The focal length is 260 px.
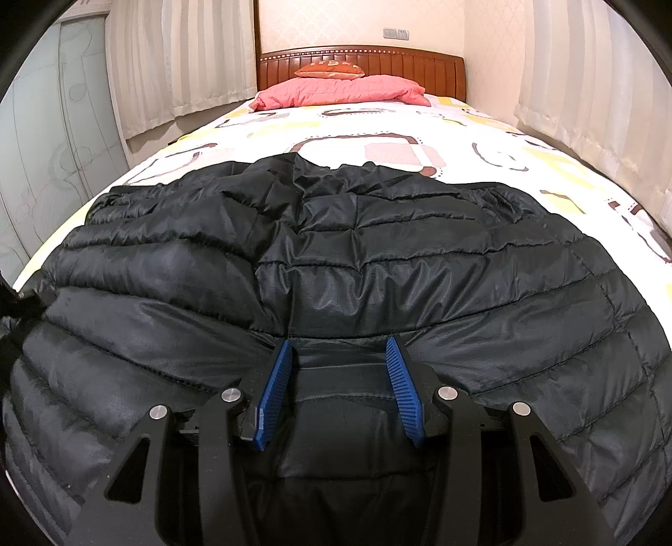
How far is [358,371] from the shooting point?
0.111 m

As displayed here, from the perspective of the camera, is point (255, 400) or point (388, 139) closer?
point (255, 400)

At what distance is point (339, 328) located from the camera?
119 millimetres

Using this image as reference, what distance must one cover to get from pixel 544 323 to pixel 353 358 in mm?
105

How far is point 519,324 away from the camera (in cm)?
10.8

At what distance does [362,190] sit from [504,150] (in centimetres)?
52.7

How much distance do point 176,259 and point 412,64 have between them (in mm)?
1795

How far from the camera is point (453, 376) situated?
0.104m

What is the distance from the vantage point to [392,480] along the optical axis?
0.076 metres

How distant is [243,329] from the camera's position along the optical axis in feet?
0.382

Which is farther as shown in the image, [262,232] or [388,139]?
[388,139]

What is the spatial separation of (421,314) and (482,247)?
0.056 m

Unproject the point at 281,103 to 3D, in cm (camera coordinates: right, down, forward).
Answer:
(-28.3, -85.1, 99.2)

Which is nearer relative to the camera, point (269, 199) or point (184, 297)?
point (184, 297)

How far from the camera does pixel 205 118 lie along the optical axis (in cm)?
143.0

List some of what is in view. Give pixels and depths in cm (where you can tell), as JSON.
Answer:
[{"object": "orange cushion", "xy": [330, 69], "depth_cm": 97.9}, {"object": "bed cover", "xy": [378, 122], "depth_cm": 57.6}, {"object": "black quilted puffer jacket", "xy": [378, 252], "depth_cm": 13.2}, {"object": "wooden headboard", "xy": [420, 63]}, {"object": "pink pillow", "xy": [336, 93], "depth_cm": 96.8}]

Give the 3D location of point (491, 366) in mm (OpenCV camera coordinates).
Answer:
(71, 39, 102)

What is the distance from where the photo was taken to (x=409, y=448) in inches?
3.35
